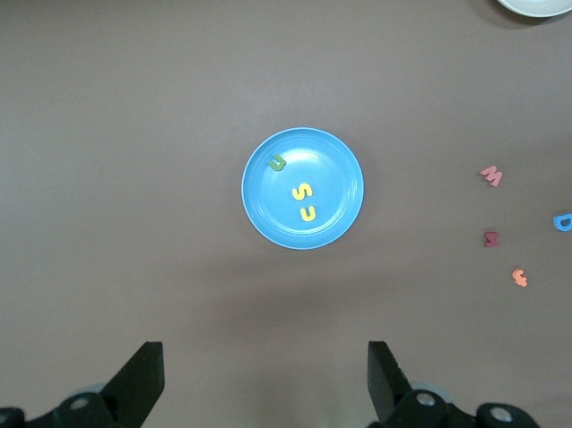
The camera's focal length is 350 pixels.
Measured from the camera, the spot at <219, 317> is 61.6 centimeters away.
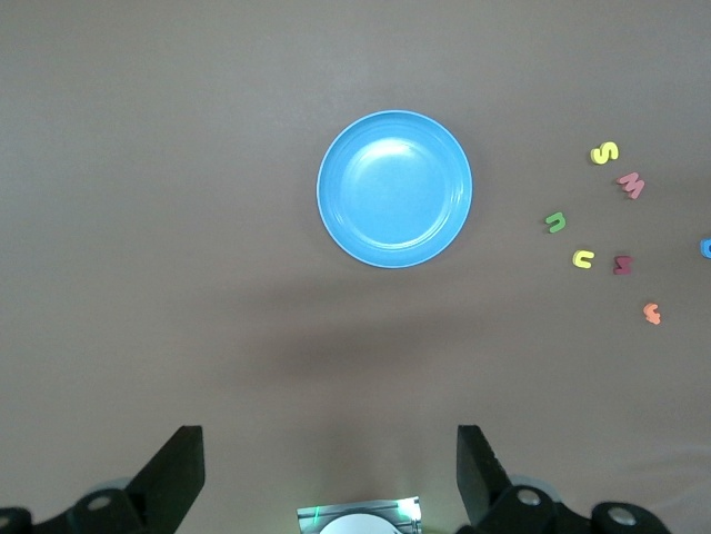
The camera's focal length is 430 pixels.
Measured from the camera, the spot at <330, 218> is 55.6 centimeters away.
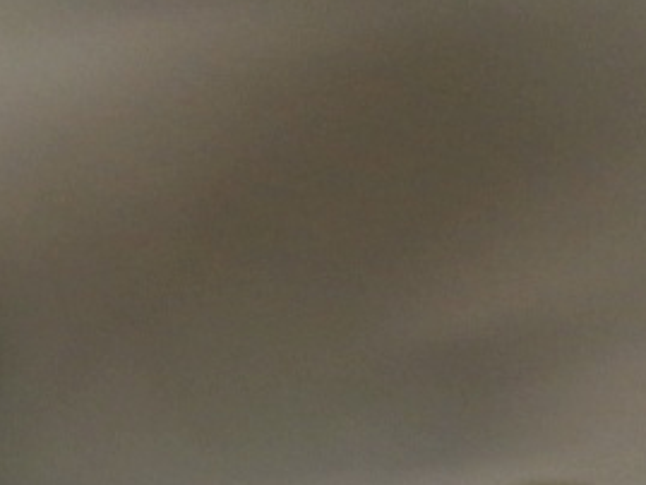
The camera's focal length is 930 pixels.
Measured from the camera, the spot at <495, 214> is 21.2 centimeters away.
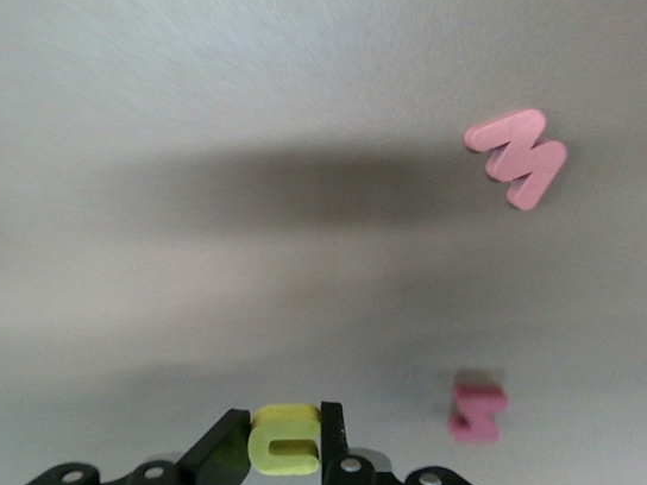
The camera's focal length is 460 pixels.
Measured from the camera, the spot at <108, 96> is 15.2 centimeters away.
